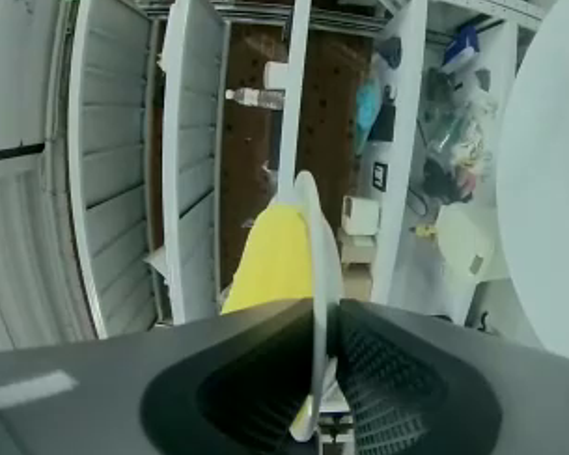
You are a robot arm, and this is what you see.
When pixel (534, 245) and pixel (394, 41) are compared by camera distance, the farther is pixel (394, 41).
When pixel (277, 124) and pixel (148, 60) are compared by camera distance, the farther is pixel (148, 60).
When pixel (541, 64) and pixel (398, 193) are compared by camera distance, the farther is pixel (398, 193).
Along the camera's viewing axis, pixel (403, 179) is 94.9 cm out.
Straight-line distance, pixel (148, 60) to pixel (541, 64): 170.9 cm.
